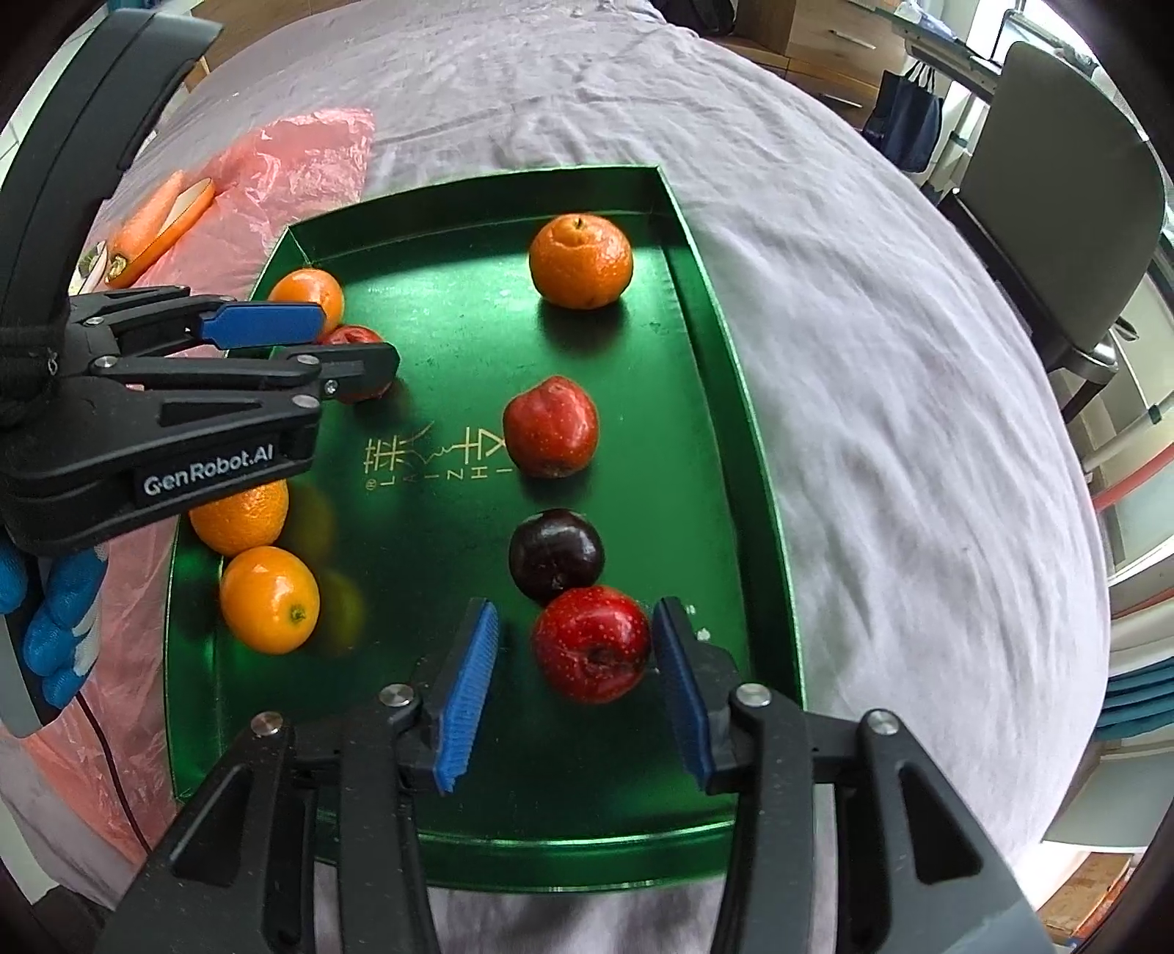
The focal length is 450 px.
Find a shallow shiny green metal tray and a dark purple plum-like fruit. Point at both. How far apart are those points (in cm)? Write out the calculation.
Shallow shiny green metal tray: at (742, 412), depth ≈ 13.8 cm
Dark purple plum-like fruit: at (556, 555), depth ≈ 13.0 cm
Gap across the image ≈ 7.4 cm
Depth gap = 13.8 − 13.0 = 0.8 cm
Straight-line distance = √(gap across the image² + depth gap²) = √(7.4² + 0.8²) = 7.4 cm
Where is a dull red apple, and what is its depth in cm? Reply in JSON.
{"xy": [551, 426], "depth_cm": 13.8}
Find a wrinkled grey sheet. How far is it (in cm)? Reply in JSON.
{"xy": [881, 353], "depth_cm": 17.0}
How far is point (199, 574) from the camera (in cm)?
13.5
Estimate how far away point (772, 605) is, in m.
0.123
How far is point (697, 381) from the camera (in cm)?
17.3
